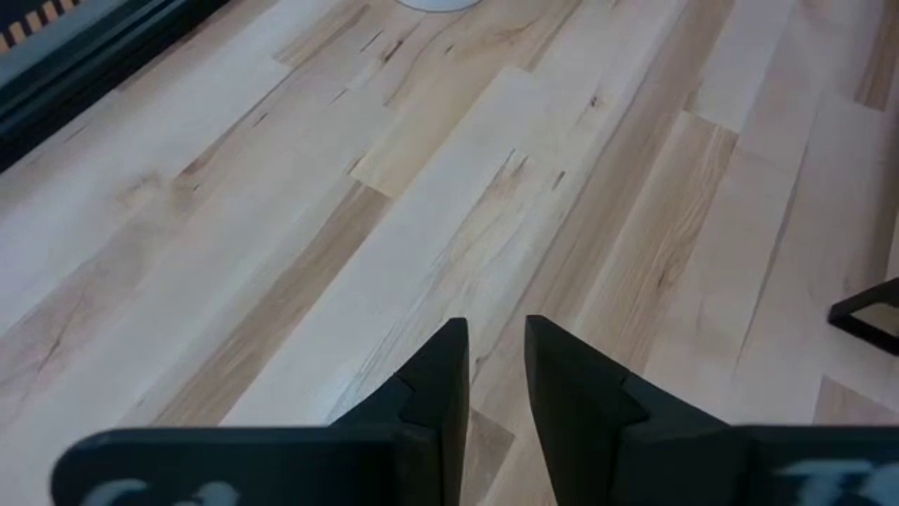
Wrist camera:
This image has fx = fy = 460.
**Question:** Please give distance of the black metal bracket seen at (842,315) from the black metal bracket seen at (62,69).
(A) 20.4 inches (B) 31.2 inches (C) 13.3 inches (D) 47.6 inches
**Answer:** A

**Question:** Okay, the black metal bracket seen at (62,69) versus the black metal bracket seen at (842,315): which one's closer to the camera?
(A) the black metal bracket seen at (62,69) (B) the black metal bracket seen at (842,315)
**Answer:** B

